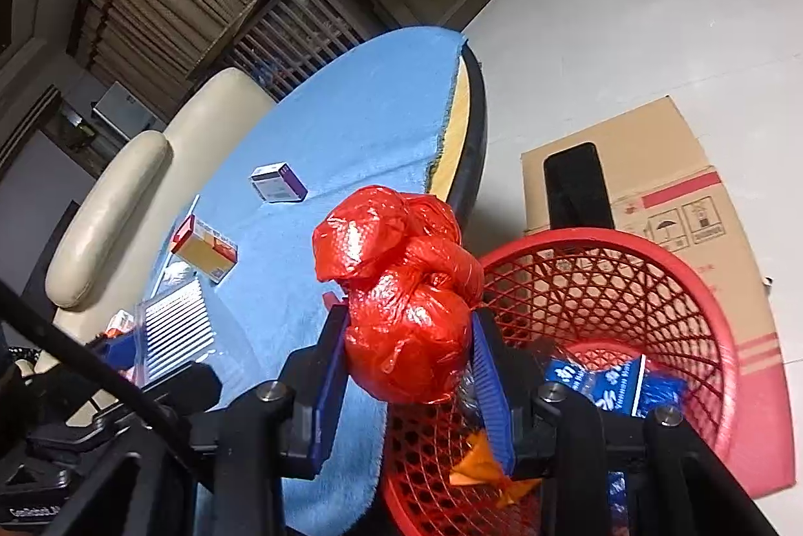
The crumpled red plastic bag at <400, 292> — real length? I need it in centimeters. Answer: 7 cm.
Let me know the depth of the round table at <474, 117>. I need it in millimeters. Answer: 339 mm.
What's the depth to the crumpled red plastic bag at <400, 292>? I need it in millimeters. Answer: 111 mm.
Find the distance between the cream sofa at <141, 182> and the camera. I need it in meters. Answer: 0.85 m.
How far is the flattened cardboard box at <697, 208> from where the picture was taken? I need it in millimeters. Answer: 327 mm.
